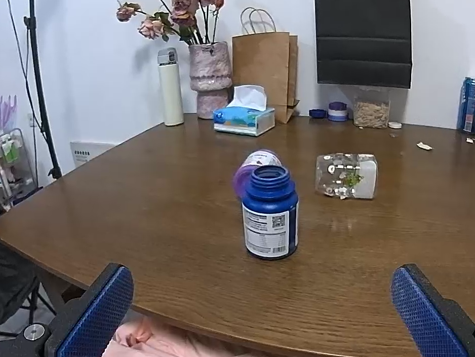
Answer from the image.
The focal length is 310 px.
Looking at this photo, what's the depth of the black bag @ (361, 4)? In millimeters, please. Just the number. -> 669
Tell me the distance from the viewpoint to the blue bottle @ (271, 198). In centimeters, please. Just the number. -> 32.0
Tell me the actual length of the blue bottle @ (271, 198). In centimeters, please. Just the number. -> 10.4
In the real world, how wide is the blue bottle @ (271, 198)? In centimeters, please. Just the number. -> 5.9
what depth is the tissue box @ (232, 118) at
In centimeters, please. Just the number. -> 77.9
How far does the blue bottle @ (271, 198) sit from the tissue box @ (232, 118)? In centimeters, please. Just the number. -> 49.4
